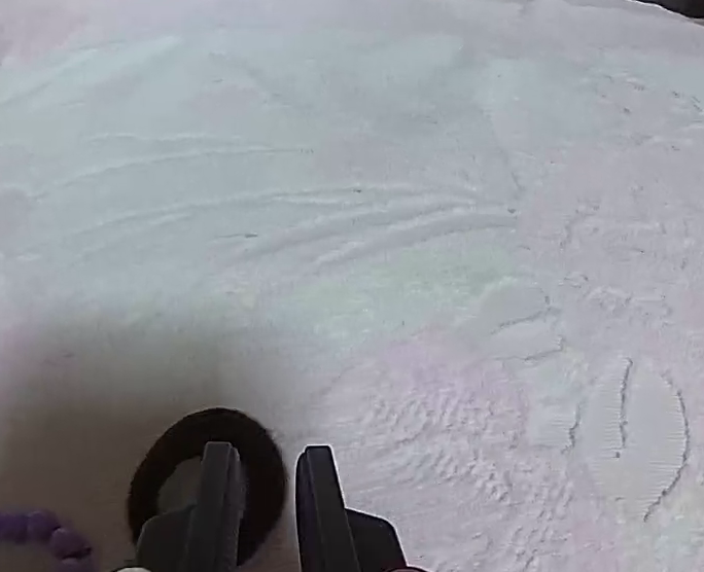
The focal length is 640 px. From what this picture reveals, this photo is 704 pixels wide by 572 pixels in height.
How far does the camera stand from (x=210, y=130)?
11.82 inches

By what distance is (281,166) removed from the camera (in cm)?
27.8

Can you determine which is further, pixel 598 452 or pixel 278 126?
pixel 278 126

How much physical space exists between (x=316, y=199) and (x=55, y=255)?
10.9 centimetres

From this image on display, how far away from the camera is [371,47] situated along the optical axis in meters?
0.373

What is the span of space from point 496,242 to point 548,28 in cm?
25.6

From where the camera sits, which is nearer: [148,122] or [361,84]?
[148,122]

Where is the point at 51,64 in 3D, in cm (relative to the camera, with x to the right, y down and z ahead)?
(-19.8, -15.2, 37.4)

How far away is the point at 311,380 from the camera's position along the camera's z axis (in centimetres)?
19.6

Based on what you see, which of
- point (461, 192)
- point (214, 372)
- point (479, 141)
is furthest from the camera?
point (479, 141)

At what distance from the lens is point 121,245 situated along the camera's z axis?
0.237 metres

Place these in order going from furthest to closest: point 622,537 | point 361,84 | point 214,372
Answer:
point 361,84, point 214,372, point 622,537

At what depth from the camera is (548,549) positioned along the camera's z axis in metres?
0.159

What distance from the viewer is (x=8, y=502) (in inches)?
6.25

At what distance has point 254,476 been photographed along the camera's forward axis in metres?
0.166

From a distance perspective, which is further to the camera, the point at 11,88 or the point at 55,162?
the point at 11,88

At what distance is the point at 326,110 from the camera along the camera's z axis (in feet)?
1.033

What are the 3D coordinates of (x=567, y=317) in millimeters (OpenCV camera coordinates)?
(78, 11, 219)

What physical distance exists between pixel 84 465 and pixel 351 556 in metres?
0.114

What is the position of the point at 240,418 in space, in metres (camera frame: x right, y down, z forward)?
(-0.032, 0.039, 0.180)

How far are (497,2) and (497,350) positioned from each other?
35.6 centimetres

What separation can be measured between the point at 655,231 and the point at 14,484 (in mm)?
266

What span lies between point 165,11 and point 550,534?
0.423 meters
